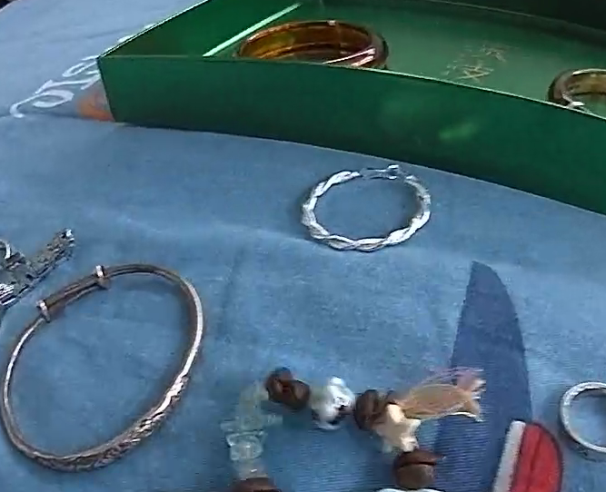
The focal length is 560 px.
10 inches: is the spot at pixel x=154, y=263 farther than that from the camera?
No
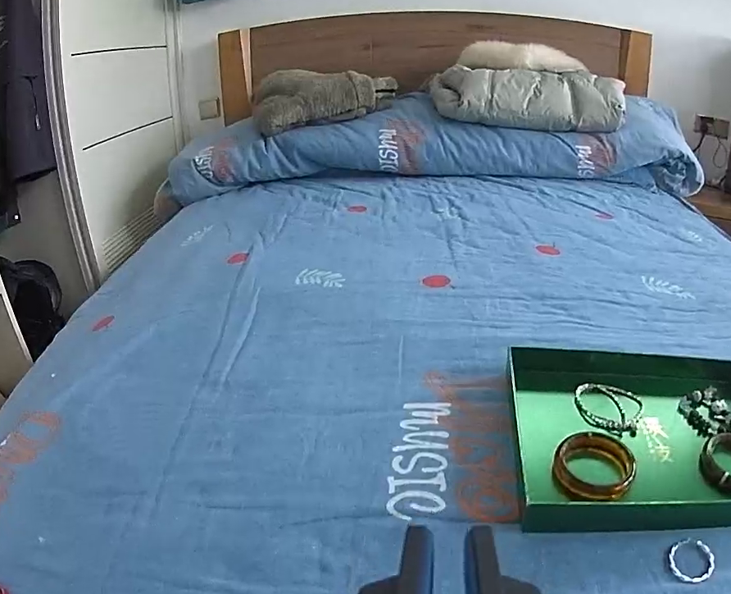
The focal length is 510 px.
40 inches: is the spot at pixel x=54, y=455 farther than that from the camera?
No
